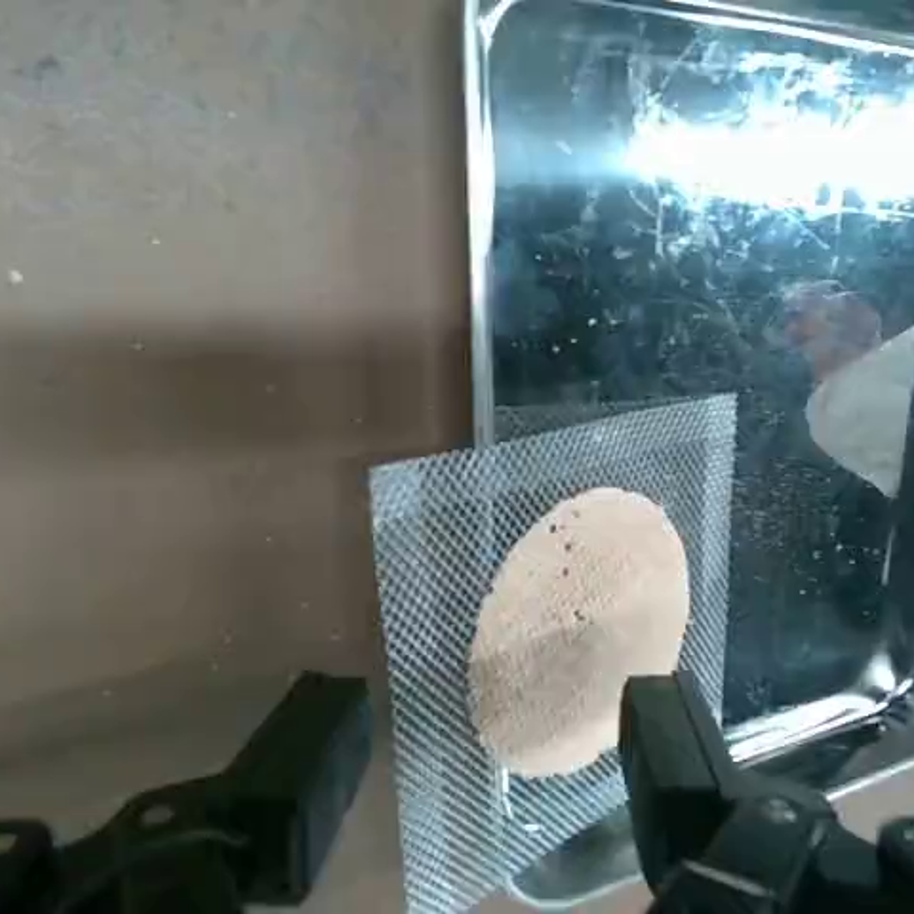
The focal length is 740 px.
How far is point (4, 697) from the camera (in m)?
0.161
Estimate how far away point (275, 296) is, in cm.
16.5
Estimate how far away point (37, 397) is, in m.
0.151
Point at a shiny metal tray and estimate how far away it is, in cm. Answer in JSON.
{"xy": [482, 286], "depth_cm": 18.1}
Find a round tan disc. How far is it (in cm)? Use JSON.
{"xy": [579, 631], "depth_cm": 20.1}
